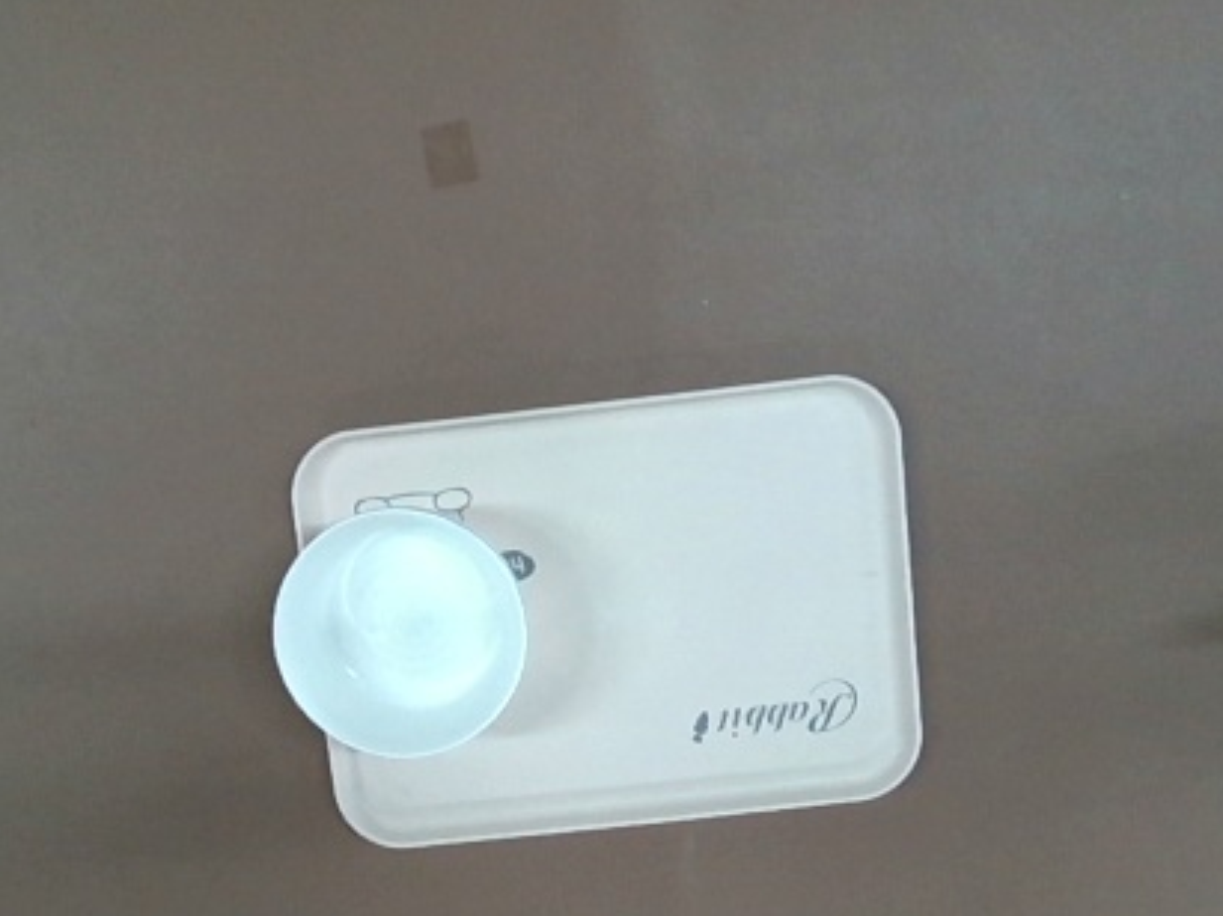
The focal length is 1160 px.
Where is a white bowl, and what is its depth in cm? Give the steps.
Location: (397, 611)
Endpoints: (275, 633), (525, 633)
Span in the image = 525 - 275 = 250 px
Physical span ≈ 11.9 cm
Depth = focal length · physical span / span in the image = 1160 · 11.9 / 250 = 55.2 cm
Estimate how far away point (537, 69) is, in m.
0.555
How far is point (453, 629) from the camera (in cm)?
57.8
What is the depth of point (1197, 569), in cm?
58.4
